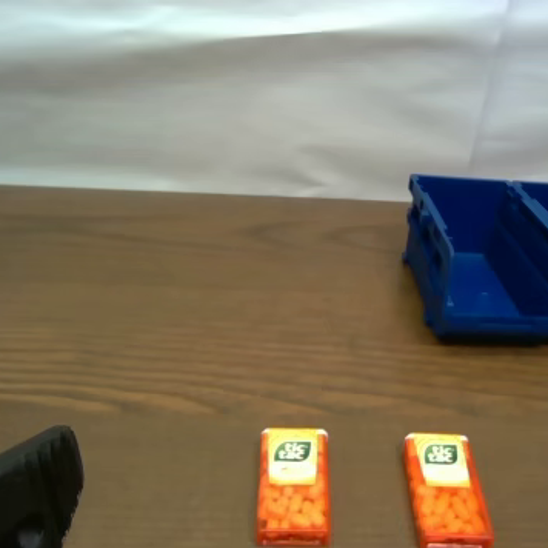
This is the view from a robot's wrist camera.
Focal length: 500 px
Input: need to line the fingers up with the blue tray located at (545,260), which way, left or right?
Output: right
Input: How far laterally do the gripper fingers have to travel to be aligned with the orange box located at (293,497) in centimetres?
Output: left: 1.7 centimetres
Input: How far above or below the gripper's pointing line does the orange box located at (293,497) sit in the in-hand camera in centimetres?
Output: down: 14.4 centimetres
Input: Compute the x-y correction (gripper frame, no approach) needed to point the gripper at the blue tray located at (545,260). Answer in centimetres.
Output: right: 16.4 centimetres and down: 8.7 centimetres
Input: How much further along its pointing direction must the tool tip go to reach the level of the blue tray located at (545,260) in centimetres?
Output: 29.3 centimetres
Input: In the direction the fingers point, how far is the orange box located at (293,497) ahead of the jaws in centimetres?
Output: 10.9 centimetres
